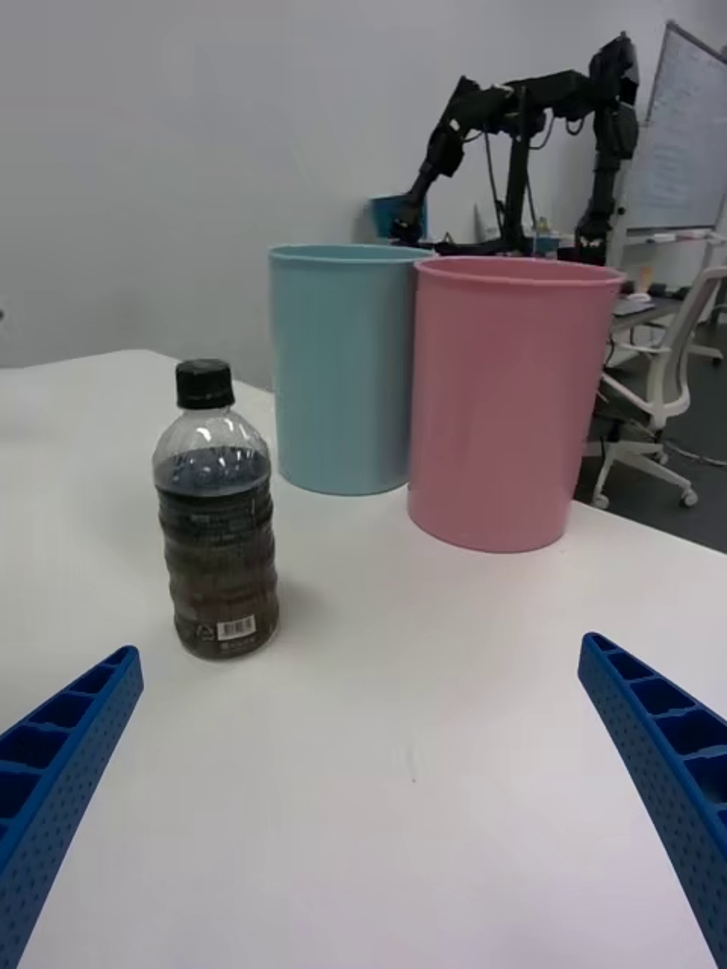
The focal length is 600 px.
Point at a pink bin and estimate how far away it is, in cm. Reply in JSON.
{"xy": [506, 382], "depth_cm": 43.7}
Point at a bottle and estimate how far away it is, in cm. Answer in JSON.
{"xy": [212, 482], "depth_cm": 32.7}
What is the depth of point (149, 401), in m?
0.820
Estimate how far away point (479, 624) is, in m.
0.420
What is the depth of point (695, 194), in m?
3.686
